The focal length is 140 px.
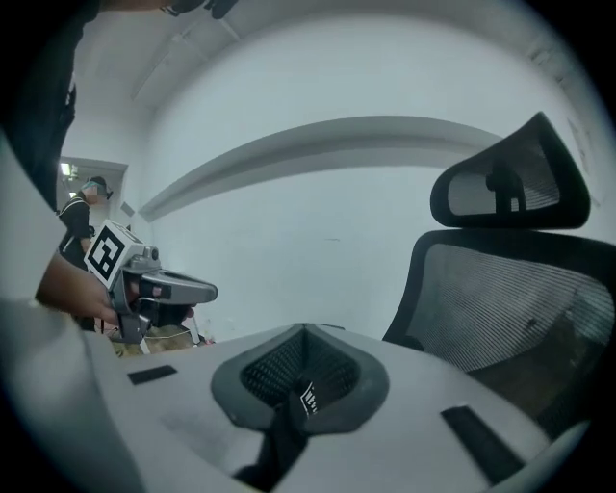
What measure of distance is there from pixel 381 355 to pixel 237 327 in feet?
3.72

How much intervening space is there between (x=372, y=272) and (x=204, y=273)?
111.7 cm

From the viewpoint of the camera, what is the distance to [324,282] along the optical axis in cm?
68.4

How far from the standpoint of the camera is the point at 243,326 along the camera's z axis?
0.88 meters

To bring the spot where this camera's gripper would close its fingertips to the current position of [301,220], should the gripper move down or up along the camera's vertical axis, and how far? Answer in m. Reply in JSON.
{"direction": "up", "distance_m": 0.182}

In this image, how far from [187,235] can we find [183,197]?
1.061 ft

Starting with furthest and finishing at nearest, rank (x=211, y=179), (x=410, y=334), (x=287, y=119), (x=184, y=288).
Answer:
1. (x=211, y=179)
2. (x=287, y=119)
3. (x=410, y=334)
4. (x=184, y=288)

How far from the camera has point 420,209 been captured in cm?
52.9

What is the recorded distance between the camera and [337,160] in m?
0.61

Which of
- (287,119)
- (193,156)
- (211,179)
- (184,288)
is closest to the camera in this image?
(184,288)

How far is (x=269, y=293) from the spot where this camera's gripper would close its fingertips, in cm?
73.6

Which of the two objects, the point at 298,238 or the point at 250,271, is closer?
the point at 298,238

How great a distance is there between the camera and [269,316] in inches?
31.52

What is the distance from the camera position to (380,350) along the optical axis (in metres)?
0.07

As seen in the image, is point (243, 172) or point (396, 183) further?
point (243, 172)

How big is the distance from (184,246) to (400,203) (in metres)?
1.51

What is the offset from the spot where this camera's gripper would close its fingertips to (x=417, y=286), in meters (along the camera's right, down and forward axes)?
(0.318, 0.060, 0.246)

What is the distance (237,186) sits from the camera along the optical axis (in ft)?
2.55

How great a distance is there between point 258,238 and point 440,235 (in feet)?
2.54

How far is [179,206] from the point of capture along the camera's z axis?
980mm

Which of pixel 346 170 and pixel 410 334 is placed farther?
pixel 346 170

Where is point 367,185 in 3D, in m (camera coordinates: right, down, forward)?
(0.257, -0.271, 0.585)

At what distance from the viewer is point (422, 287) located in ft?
1.09

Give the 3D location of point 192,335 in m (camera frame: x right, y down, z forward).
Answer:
(-1.062, 0.806, 0.988)

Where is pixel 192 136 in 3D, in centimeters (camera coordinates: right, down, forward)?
(-76.3, -73.2, 66.4)

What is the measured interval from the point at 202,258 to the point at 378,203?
3.841ft

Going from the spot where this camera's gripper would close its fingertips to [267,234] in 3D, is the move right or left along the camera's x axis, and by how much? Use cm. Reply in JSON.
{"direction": "left", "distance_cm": 21.2}
